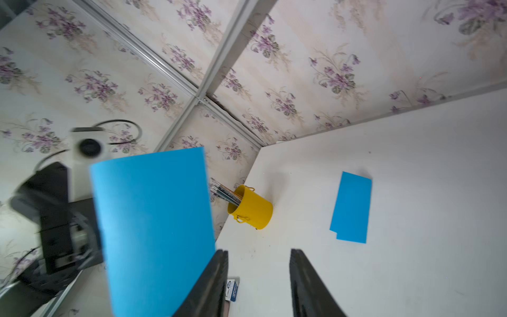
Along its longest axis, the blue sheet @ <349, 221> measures 121 mm.
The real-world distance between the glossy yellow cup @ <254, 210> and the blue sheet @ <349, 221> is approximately 270 mm.
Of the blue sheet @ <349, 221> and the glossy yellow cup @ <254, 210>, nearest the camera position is the blue sheet.
